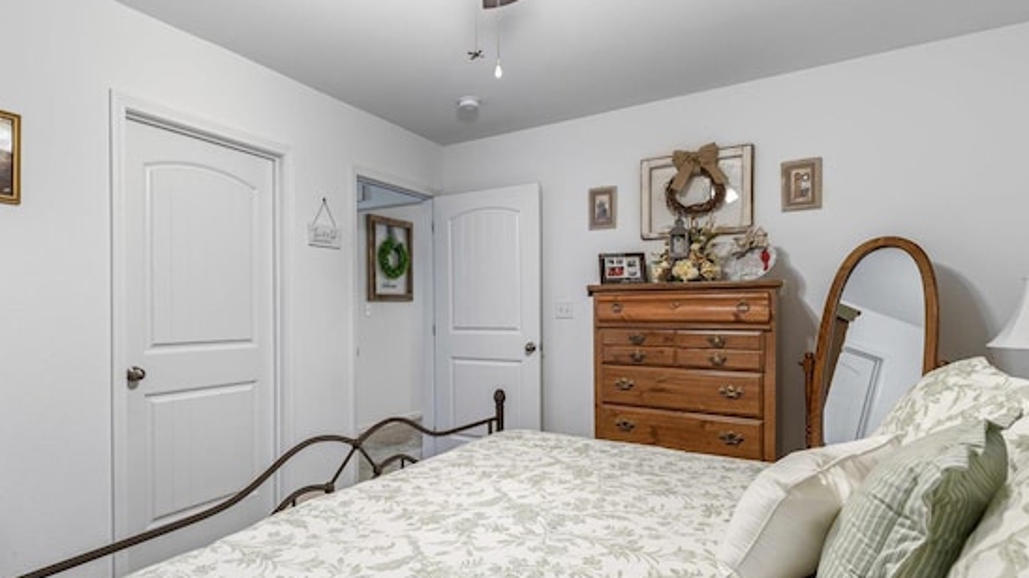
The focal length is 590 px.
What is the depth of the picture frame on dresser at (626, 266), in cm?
344.1
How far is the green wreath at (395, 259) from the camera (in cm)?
506.2
